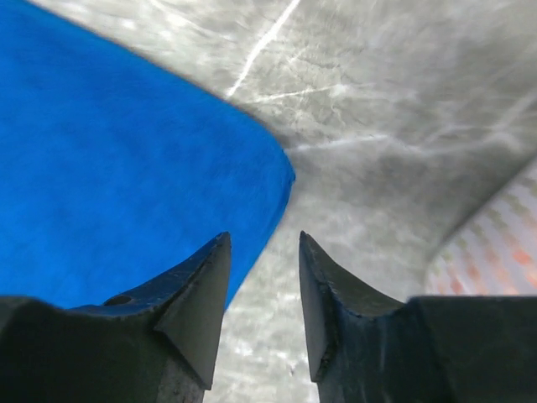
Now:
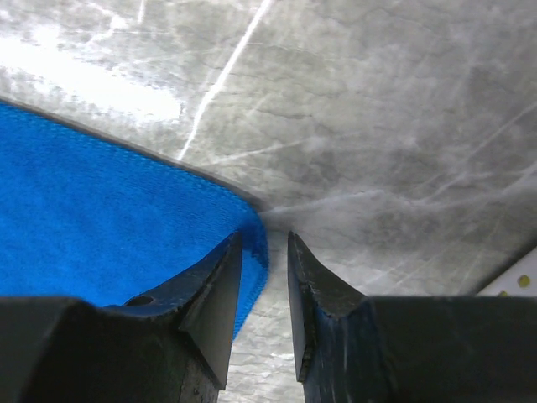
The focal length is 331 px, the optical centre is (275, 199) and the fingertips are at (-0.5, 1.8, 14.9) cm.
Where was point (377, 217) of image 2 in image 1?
[380, 159]
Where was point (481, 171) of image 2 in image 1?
[465, 125]
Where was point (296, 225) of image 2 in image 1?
[315, 162]
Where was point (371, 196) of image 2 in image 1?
[378, 139]
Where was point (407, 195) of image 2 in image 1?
[406, 141]
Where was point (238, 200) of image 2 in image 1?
[271, 135]
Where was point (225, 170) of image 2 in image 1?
[264, 108]
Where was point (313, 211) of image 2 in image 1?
[330, 151]
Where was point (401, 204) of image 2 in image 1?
[401, 149]
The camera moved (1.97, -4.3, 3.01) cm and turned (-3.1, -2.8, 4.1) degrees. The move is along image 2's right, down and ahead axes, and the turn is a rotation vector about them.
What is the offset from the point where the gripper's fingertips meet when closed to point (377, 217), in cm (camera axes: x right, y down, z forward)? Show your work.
Same point in image 1: (380, 159)
Lens distortion: small
With the camera's turn undone = (380, 159) rotated by (3.1, 2.8, -4.1) degrees = (395, 132)
Parallax in y = 132 - 217 = -85 px
Pixels from centre = 132 - 199 = -67 px
Depth = (focal length · move down - pixels from centre · move ahead) / parallax = (331 · (-4.3) - (-67) · 3.01) / (-85) = (-1423.3 - (-201.67)) / (-85) = -1221.63 / (-85) = 14.4 cm
Right of the camera = (x - centre x) · depth / focal length = (377 - 275) · 14.4 / 331 = 4.4 cm
Down from the camera = (y - centre y) · depth / focal length = (217 - 199) · 14.4 / 331 = 0.8 cm
From the fingertips = (right, down, depth) - fingertips = (4.4, 0.8, 14.4) - (-0.5, 1.8, 14.9) = (4.9, -1.0, -0.5) cm
Would closing now pinch that exact spot? maybe
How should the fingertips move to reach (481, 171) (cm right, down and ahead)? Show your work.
Same point in image 1: (465, 125)
Lens distortion: small
With the camera's turn undone = (465, 125) rotated by (3.1, 2.8, -4.1) degrees = (483, 89)
Parallax in y = 89 - 171 = -82 px
Pixels from centre = 89 - 199 = -110 px
Depth = (focal length · move down - pixels from centre · move ahead) / parallax = (331 · (-4.3) - (-110) · 3.01) / (-82) = (-1423.3 - (-331.1)) / (-82) = -1092.2 / (-82) = 13.3 cm
Right of the camera = (x - centre x) · depth / focal length = (481 - 275) · 13.3 / 331 = 8.3 cm
Down from the camera = (y - centre y) · depth / focal length = (171 - 199) · 13.3 / 331 = -1.1 cm
From the fingertips = (right, down, depth) - fingertips = (8.3, -1.1, 13.3) - (-0.5, 1.8, 14.9) = (8.8, -2.9, -1.6) cm
Would closing now pinch that exact spot? no
